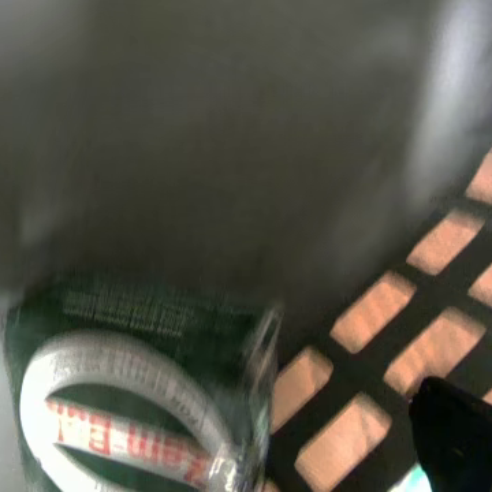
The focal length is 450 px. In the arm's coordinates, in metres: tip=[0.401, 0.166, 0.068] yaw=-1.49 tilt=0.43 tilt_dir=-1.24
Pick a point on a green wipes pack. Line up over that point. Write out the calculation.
Green wipes pack: pixel (140, 360)
Going straight down, the gripper lands at: (186, 404)
Error right in the image ~ -0.007 m
Error up in the image ~ 0.009 m
Image right, in the arm's axes = (cos(yaw), sin(yaw)) = (cos(-1.49), sin(-1.49)) = (0.081, -0.997)
Image up, in the arm's axes = (-sin(yaw), cos(yaw)) = (0.997, 0.081)
Move = error right * image right + error up * image up = -0.007 * (0.081, -0.997) + 0.009 * (0.997, 0.081) = (0.008, 0.008) m
Goal = tip + move = (0.401, 0.166) + (0.008, 0.008) = (0.409, 0.174) m
Distance to move = sqrt(0.008**2 + 0.008**2) = 0.011 m
Lined up already (within 0.02 m)? 0.011 < 0.02, so yes
